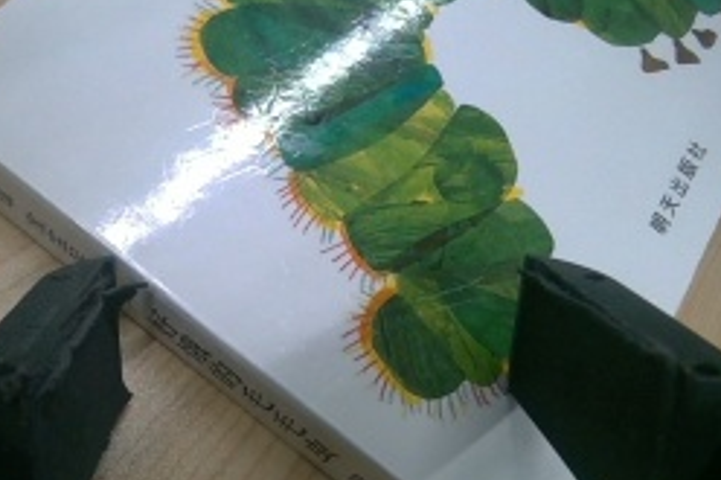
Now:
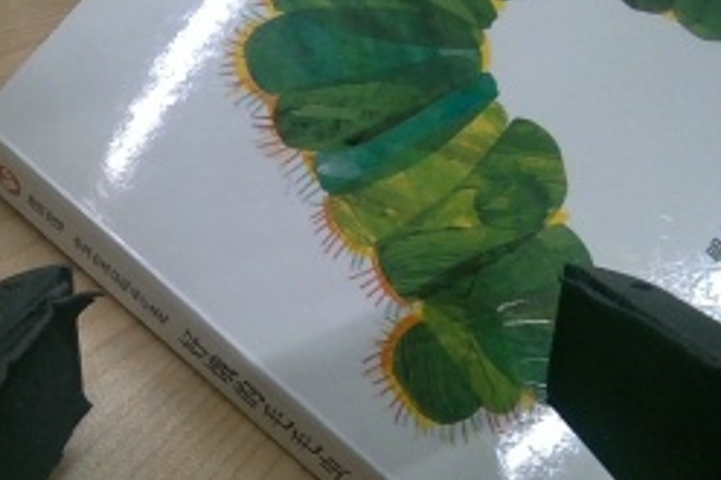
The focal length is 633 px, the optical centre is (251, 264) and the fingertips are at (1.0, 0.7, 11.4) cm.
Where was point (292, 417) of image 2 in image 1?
[271, 399]
